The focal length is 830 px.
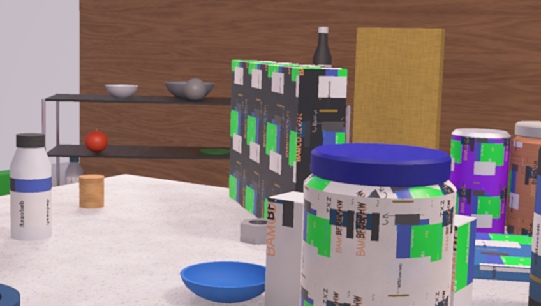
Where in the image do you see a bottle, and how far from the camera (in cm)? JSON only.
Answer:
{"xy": [30, 189], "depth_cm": 87.8}

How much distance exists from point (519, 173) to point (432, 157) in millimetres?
505

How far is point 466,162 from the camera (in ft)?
3.078

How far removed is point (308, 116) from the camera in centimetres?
87.3

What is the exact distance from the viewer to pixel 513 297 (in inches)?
28.79

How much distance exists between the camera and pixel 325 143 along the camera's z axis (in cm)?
88.2

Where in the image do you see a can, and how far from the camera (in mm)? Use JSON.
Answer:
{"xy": [481, 176], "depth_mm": 933}

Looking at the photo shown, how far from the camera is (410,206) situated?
0.452m

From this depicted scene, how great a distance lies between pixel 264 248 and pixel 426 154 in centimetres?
42.1

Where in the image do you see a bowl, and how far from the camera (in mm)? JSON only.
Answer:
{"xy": [225, 278], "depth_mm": 737}

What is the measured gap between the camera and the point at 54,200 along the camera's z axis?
111.0 centimetres

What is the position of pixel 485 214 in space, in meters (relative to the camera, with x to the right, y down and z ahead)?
(0.242, 0.069, 0.938)

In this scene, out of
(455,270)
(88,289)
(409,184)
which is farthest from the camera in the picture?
(88,289)

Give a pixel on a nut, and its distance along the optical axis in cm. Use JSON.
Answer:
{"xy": [254, 231], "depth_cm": 89.4}

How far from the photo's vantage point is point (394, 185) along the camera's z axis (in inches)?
17.87

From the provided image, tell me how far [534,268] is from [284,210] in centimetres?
20.8

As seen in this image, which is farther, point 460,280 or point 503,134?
point 503,134

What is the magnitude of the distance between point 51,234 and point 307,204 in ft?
1.639

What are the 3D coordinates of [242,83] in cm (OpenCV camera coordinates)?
(-3.6, -9.1, 109.0)

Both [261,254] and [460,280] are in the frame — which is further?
[261,254]

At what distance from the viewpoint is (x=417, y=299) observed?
1.515ft
